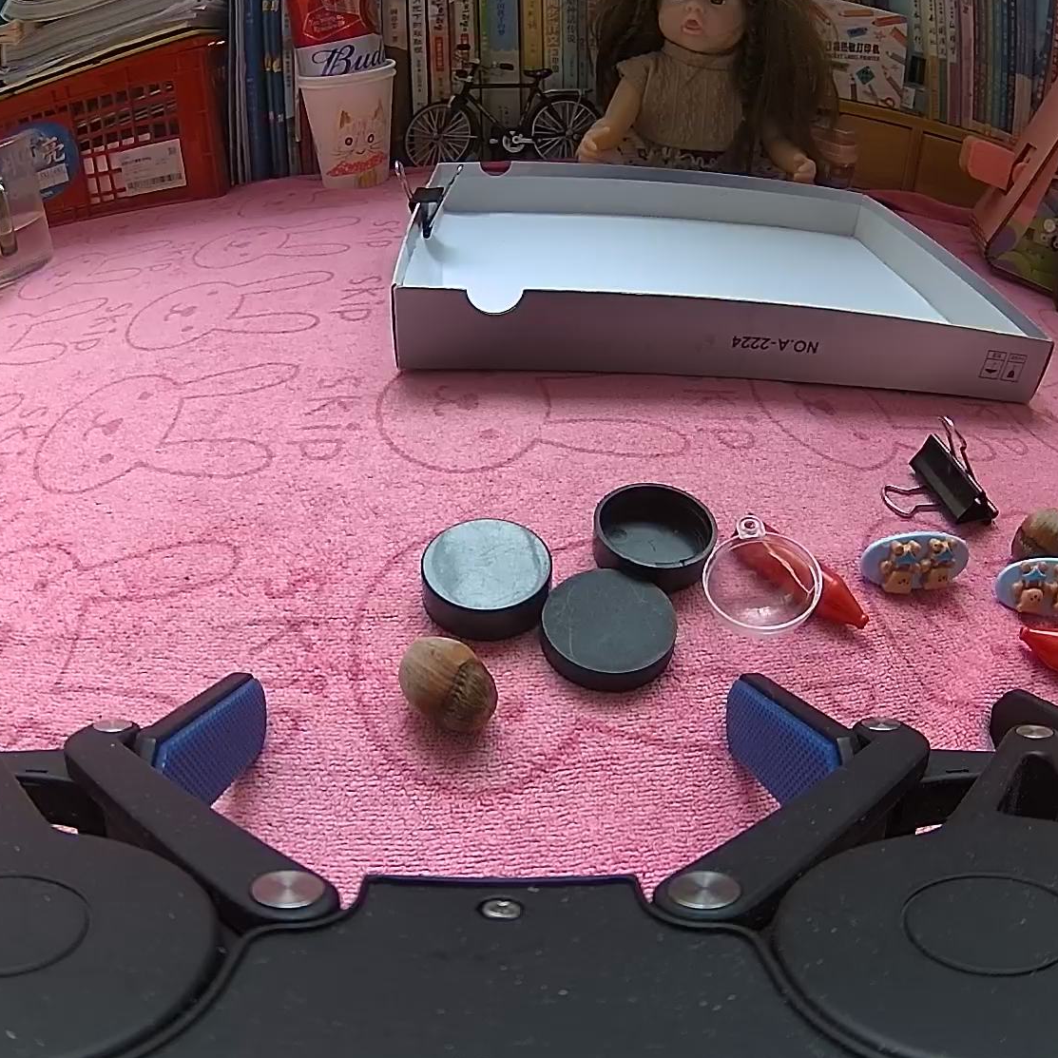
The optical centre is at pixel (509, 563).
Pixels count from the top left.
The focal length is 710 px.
Express the location of the cup relative to the camera as a 3D vector in millimetres, with the axes being x right, y down, z forward. (-115, -291, 479)
Measured from the camera, what are the coordinates of the doll along x right, y down, z forward? Please use millimetres. (152, -335, 443)
How is the brown nut positioned relative to the camera? Give its x, y, z in millimetres, where the axes are x right, y down, z forward. (-11, 36, 147)
